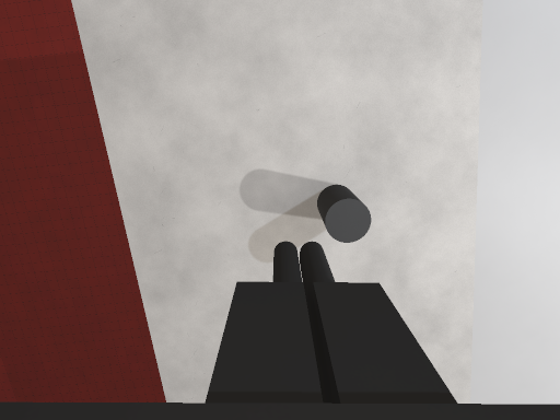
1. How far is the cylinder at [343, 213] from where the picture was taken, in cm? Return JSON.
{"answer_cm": 24.5}
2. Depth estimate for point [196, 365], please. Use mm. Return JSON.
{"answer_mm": 343}
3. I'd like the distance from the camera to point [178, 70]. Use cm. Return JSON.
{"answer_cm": 27.4}
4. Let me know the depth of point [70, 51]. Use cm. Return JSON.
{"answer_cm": 90.6}
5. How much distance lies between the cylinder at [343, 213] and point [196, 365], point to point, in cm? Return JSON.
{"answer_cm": 22.4}
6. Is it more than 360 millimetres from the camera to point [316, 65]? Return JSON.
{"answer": false}
